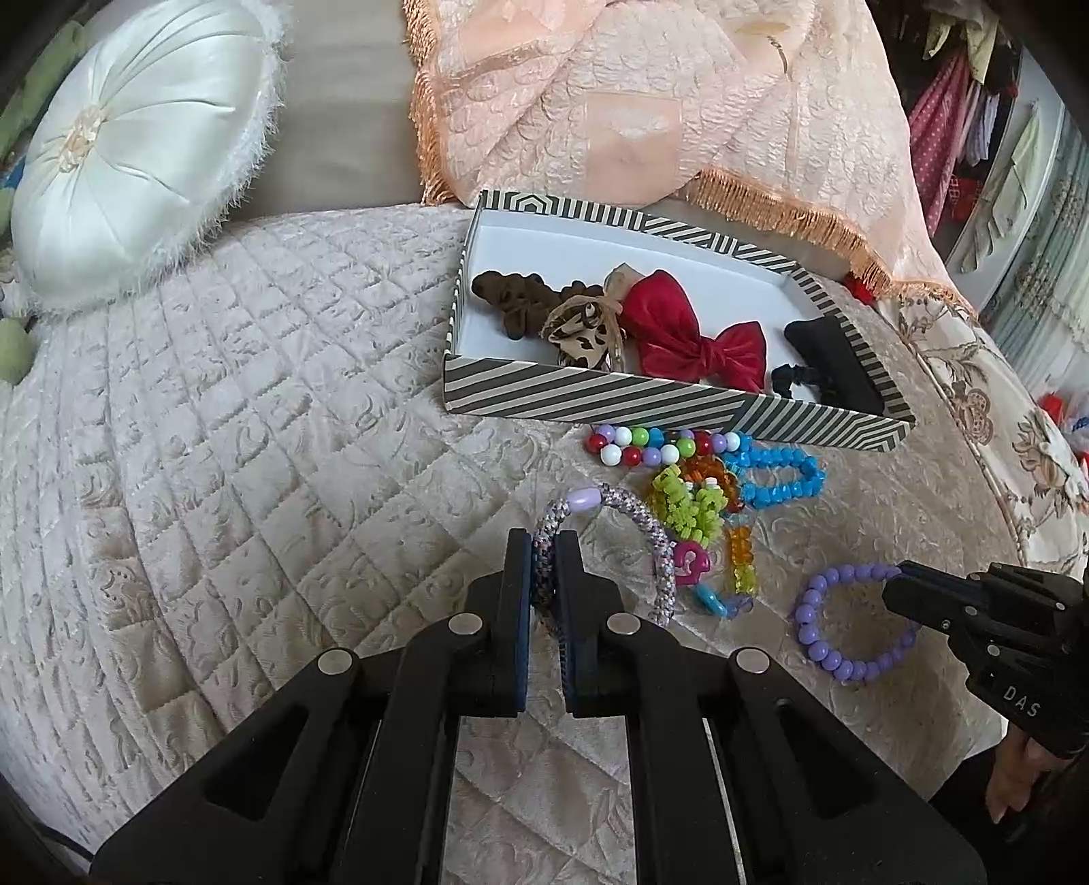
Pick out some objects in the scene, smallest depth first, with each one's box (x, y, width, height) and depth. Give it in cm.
1. striped box: [443, 191, 472, 260]; 18.5 cm
2. leopard print bow: [541, 264, 102, 108]; 19.9 cm
3. blue bead bracelet: [720, 434, 106, 75]; 20.0 cm
4. red bow hair clip: [619, 270, 147, 123]; 22.5 cm
5. brown scrunchie: [472, 271, 92, 69]; 22.9 cm
6. black hair clip: [770, 364, 61, 35]; 24.7 cm

